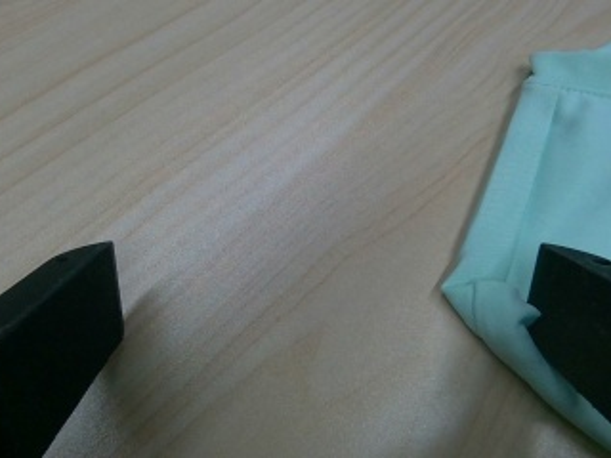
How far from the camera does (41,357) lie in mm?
59

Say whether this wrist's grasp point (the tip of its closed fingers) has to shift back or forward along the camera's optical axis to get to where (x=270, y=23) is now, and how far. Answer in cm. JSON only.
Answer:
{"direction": "forward", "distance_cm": 3.1}

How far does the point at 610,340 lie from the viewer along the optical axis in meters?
0.070

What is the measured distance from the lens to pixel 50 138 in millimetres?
118

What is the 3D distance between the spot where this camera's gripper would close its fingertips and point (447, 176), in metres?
0.043

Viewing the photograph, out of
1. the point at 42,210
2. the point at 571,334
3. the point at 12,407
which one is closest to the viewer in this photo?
the point at 12,407

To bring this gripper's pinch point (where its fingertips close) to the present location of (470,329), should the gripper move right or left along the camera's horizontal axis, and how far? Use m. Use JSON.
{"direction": "right", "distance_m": 0.035}

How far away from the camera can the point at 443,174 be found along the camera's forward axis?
119mm

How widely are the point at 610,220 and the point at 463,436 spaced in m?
0.062

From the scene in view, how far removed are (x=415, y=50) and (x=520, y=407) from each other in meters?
0.112

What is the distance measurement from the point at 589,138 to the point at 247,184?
0.330 feet

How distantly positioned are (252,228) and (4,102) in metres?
0.090

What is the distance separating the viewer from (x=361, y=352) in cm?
9.6

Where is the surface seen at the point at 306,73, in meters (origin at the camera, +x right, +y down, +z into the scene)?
(0.000, -0.051, 0.135)

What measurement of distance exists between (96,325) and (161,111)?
75 millimetres

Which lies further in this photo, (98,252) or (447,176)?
(447,176)

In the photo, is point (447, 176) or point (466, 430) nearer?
point (466, 430)

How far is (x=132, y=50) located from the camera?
0.136 meters

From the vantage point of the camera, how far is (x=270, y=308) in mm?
99

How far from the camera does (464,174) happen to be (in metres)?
0.120

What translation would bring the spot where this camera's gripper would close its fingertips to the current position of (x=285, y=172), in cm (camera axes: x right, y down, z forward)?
(-0.9, -2.3, 0.3)

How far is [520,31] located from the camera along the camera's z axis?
5.86 inches

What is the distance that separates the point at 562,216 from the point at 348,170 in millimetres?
54

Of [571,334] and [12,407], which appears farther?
[571,334]

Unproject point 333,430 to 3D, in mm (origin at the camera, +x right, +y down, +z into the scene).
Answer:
(6, 43, 88)

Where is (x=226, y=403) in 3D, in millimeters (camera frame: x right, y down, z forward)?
(-17, 38, 89)

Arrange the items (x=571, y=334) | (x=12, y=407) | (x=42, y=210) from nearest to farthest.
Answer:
(x=12, y=407) < (x=571, y=334) < (x=42, y=210)
